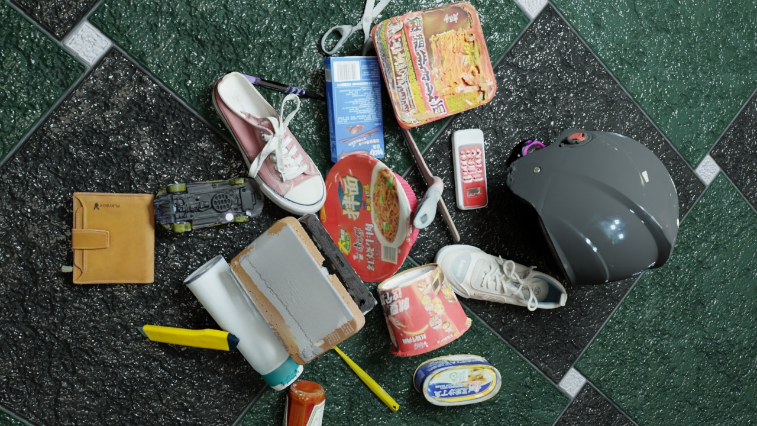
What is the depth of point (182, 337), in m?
0.79
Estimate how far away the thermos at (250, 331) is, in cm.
82.3
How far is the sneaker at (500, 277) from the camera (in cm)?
92.4
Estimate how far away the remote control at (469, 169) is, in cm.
92.4
